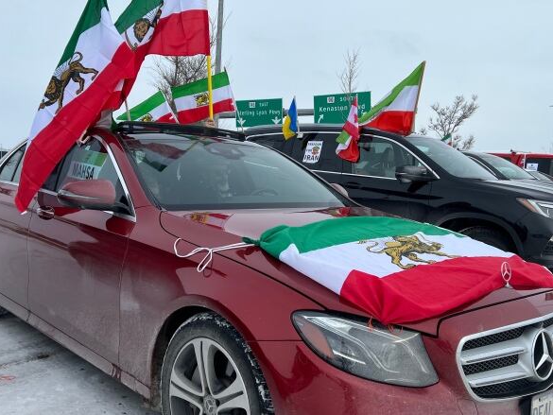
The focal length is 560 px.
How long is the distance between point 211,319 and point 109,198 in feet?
3.12

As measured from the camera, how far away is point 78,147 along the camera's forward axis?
3.65 m

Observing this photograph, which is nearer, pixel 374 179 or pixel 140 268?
pixel 140 268

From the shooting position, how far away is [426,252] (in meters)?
2.46

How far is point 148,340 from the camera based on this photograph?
8.60 ft

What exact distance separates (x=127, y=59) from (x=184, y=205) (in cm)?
121

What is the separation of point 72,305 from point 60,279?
0.66 feet

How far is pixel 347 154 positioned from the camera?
6.69 metres

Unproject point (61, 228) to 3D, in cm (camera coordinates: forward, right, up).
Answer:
(333, -126, -12)

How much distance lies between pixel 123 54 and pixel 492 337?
8.95ft

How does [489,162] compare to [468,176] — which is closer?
[468,176]

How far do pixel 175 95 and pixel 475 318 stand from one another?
780cm

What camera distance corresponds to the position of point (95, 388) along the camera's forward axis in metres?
3.28

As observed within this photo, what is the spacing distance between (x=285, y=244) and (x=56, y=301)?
175 cm

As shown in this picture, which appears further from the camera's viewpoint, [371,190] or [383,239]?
[371,190]

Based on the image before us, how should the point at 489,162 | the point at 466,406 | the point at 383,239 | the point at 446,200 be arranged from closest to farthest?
1. the point at 466,406
2. the point at 383,239
3. the point at 446,200
4. the point at 489,162

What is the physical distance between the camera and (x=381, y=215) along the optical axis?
340 cm

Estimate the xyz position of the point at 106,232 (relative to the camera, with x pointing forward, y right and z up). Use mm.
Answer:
(2969, -890, -129)

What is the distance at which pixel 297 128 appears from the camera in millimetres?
7347

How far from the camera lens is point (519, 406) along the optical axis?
6.55 feet

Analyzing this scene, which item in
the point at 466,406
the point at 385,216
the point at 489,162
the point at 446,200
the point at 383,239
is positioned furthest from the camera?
the point at 489,162

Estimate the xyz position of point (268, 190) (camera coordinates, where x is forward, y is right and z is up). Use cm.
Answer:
(340, -5, 10)

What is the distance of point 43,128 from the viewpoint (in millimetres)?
3510
